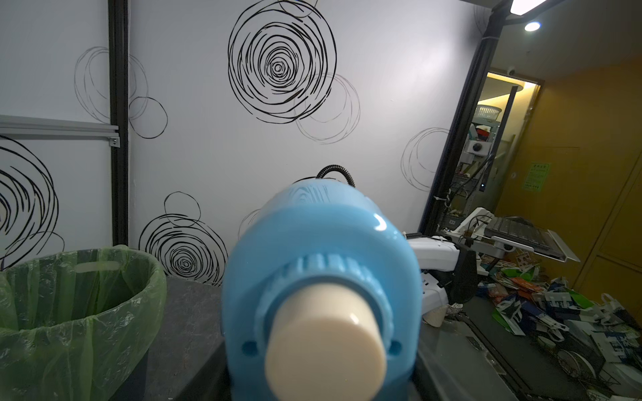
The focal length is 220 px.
What is the distance between the camera and the spot at (84, 235) (millimetres)? Digits only.

648

Between the spot at (78, 359) and the spot at (129, 56), what's closest to the camera?

spot at (78, 359)

What's the depth to the spot at (559, 286) (millimetres)? Digits only.

2417

In this picture, how far from the camera is the spot at (423, 47) (millimetres)? Digits only.

651

depth of the spot at (354, 83)
[millimetres] Digits only.

671

Would you say the spot at (136, 72) sits under 2000 mm away from the camera? Reply YES or NO.

YES

